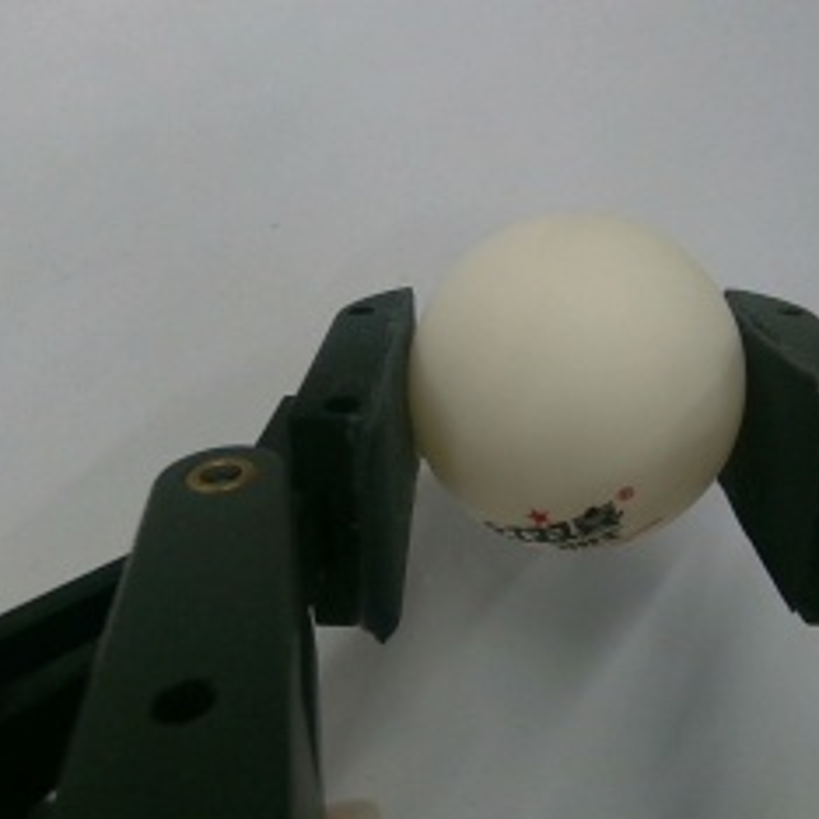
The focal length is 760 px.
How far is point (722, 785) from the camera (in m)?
0.109
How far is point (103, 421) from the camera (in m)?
0.114
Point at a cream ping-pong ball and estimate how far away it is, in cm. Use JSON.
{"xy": [575, 355], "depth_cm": 7.5}
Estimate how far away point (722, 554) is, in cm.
12.3
